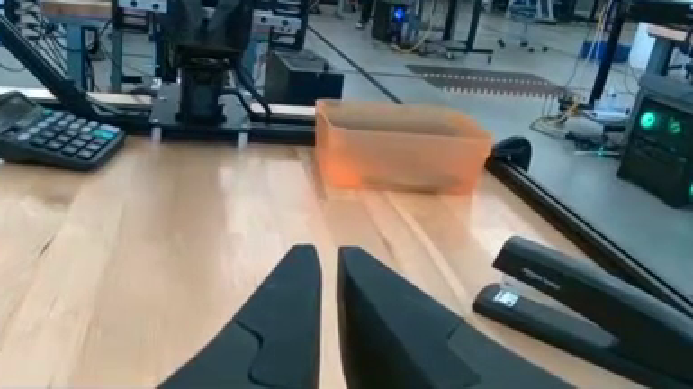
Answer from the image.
Let me check the distance from point <285, 141> to point <63, 256>. Answer in metres.

0.368 m

Give me the depth of point <285, 141>. Answer in metres.

0.751 m

What depth does the camera see point <63, 256> at? Answer in metres.

0.430 m

